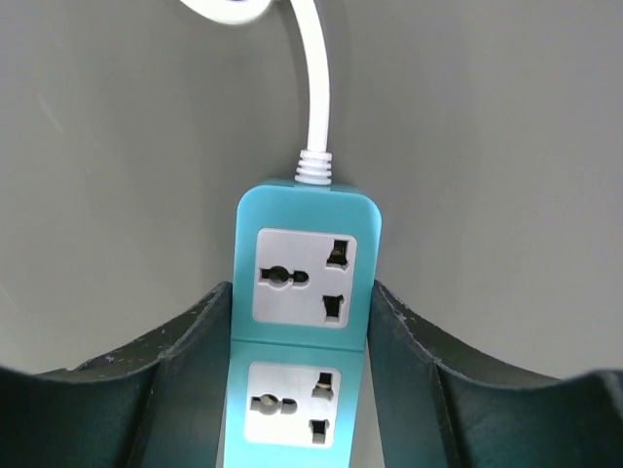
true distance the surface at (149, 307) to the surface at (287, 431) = 8 centimetres
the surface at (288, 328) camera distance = 13 centimetres
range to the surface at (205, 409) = 10 centimetres
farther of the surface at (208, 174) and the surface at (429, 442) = the surface at (208, 174)
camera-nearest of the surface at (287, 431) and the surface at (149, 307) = the surface at (287, 431)
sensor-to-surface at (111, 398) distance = 5 centimetres
